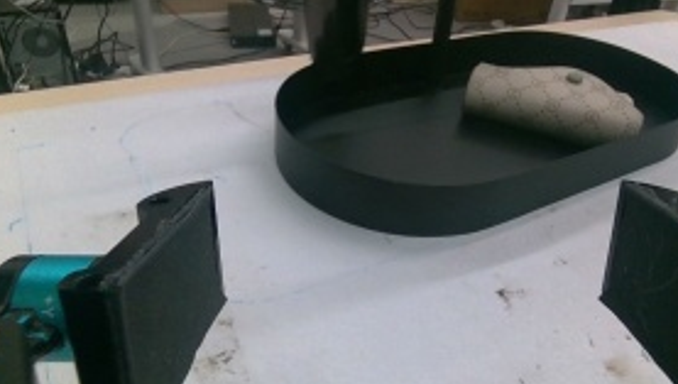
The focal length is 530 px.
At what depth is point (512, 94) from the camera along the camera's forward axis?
33.4 cm

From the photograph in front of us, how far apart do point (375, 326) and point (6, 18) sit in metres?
1.500

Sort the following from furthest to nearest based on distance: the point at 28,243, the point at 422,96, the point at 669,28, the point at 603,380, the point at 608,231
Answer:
the point at 669,28
the point at 422,96
the point at 608,231
the point at 28,243
the point at 603,380

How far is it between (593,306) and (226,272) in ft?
0.518

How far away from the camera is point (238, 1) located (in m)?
2.449

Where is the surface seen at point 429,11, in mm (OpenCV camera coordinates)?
(468, -930, 2733)

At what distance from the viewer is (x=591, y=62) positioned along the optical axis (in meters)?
0.417

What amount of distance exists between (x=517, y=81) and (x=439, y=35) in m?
0.068

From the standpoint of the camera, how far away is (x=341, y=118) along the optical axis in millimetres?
346

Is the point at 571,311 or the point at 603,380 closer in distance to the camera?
the point at 603,380

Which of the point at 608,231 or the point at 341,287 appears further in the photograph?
the point at 608,231

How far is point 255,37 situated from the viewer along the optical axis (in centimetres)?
219.5

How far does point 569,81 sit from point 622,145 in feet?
0.204

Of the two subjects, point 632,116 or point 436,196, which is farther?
point 632,116

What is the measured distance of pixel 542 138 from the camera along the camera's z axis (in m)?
0.343

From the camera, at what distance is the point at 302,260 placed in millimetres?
236

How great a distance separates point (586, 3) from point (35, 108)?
227.1cm

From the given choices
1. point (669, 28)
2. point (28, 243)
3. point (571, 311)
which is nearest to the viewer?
point (571, 311)

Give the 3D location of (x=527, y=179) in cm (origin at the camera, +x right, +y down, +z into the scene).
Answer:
(9.3, -0.6, 25.7)

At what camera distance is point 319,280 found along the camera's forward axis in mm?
227

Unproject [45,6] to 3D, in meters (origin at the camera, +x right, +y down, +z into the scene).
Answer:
(-0.760, -0.482, 1.428)

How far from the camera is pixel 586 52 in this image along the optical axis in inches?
16.40

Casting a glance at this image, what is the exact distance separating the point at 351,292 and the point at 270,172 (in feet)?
0.323
